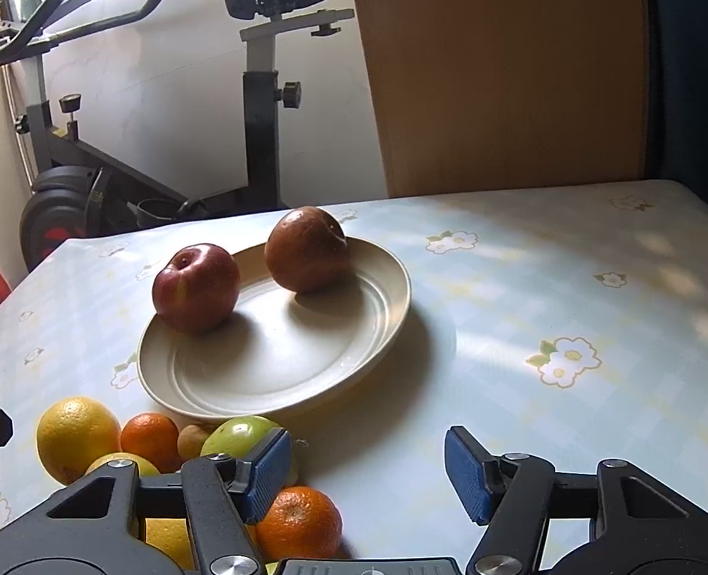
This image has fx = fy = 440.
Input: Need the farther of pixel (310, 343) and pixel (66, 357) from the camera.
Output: pixel (66, 357)
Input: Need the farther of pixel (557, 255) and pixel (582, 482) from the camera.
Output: pixel (557, 255)
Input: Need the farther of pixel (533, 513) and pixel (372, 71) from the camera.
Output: pixel (372, 71)
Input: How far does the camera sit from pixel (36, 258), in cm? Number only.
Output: 104.7
